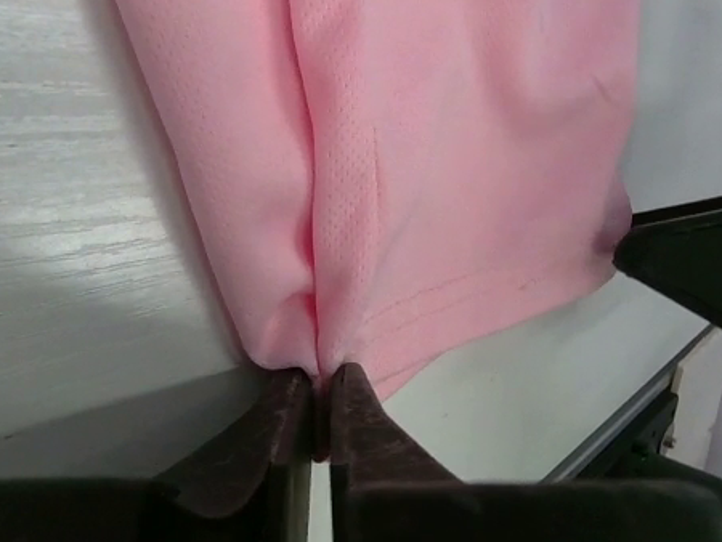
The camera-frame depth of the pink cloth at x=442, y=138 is 15.8cm.
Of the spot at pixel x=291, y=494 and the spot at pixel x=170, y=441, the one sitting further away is the spot at pixel x=170, y=441.
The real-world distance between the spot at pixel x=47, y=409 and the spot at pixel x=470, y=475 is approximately 17.5cm.
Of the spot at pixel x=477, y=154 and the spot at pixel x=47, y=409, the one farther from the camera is the spot at pixel x=477, y=154.
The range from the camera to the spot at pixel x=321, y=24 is 12.0cm.
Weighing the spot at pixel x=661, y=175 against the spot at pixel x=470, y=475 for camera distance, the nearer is the spot at pixel x=470, y=475.
